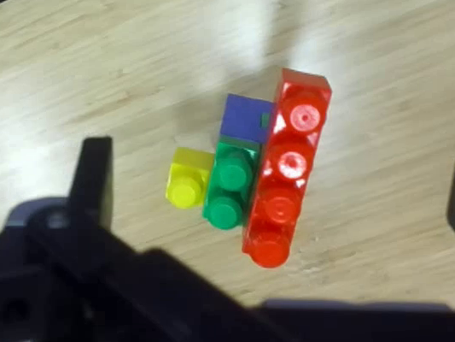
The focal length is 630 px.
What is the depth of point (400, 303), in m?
0.62
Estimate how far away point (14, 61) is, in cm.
59.8
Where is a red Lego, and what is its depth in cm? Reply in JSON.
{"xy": [304, 92], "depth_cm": 39.9}
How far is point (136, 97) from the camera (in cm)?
59.1
